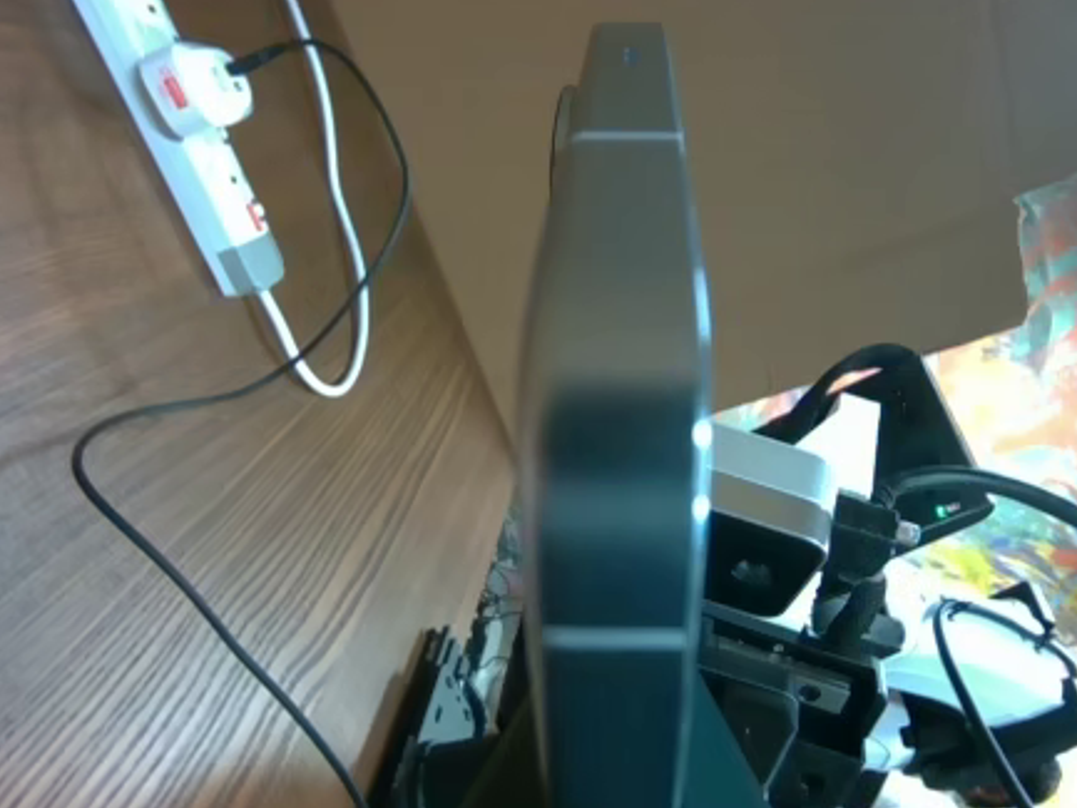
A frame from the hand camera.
The true width of the plug located at (200, 93) is 4.7 centimeters.
